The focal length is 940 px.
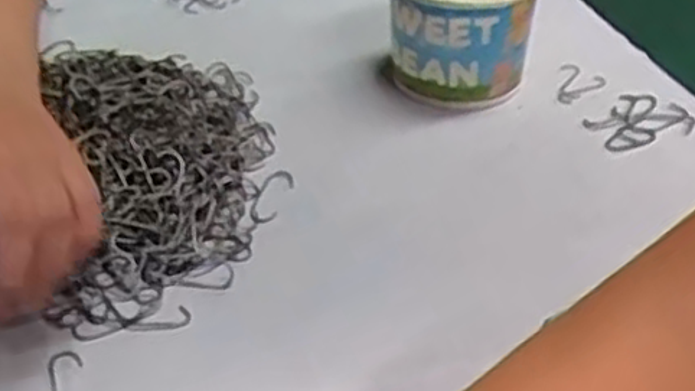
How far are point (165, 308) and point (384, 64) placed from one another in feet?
0.821

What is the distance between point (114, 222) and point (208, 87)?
0.472ft

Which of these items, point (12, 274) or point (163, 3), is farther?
point (163, 3)

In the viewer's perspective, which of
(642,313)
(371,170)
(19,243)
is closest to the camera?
(642,313)

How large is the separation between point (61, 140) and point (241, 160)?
12.4cm

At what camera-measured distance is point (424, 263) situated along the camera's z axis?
1.504 ft

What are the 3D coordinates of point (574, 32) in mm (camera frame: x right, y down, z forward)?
(146, -105, 615)

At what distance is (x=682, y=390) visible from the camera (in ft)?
0.908

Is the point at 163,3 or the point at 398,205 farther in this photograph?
the point at 163,3

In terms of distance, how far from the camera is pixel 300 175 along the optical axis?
0.509 m

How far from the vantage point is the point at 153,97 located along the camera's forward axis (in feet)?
1.761

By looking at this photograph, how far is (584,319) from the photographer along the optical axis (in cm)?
29.1

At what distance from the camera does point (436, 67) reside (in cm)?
54.7

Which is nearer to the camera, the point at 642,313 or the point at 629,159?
the point at 642,313

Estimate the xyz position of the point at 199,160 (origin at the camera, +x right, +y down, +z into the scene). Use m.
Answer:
(-0.078, -0.018, 0.493)

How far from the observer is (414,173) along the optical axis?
511 millimetres

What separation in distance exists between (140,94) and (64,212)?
17.7cm

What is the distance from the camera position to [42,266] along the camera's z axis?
36.5 centimetres

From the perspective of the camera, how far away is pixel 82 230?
381mm

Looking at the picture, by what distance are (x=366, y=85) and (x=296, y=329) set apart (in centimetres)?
20.8

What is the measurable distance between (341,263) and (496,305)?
0.254 feet

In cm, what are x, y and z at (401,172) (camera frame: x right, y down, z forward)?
(2.9, -1.2, 50.9)

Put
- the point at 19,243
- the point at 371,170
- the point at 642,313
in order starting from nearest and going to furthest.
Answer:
the point at 642,313 → the point at 19,243 → the point at 371,170
